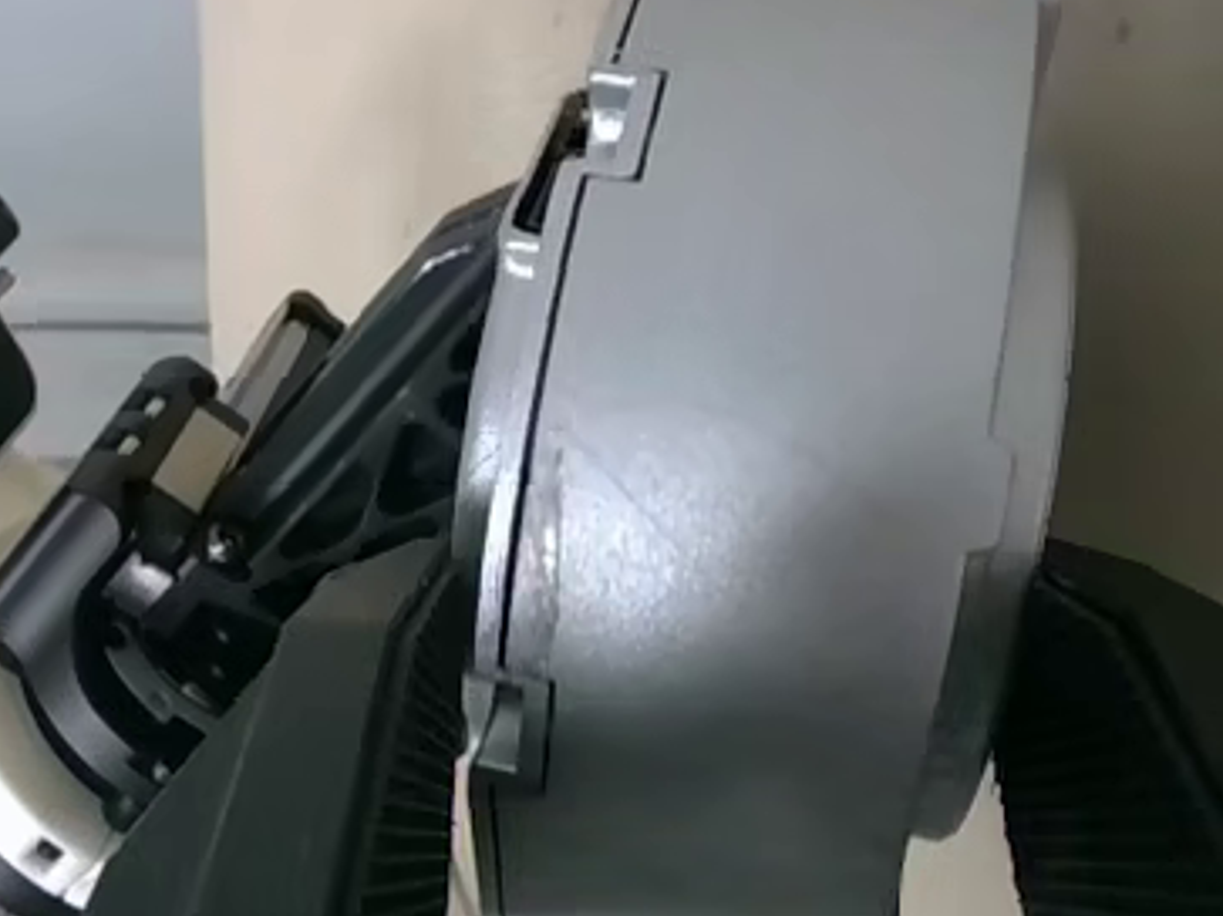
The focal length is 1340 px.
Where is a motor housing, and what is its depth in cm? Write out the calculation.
Location: (800, 533)
Edges: (471, 418), (1046, 513)
Apparent span = sqrt((1046 - 471)^2 + (513 - 418)^2) = 583 px
Actual span ≈ 3.5 cm
Distance = focal length * actual span / apparent span = 1340 * 3.5 / 583 = 8.0 cm
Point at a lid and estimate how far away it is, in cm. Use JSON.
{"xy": [507, 466], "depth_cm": 8.2}
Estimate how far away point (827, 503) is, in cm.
7.8
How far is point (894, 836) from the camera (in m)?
0.08
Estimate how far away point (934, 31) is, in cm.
8.8
